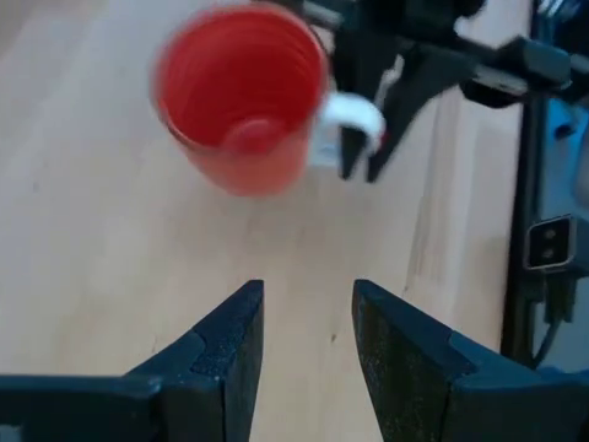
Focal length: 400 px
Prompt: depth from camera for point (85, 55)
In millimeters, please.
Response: 331 mm or so.

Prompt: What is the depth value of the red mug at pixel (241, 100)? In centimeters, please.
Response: The camera is 22.9 cm from the red mug at pixel (241, 100).

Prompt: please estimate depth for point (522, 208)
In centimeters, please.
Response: Somewhere near 39.7 cm.

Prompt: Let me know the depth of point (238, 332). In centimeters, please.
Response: Around 7.3 cm.

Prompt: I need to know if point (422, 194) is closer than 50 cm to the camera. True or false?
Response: True.

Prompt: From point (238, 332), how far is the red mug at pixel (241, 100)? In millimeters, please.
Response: They're about 182 mm apart.

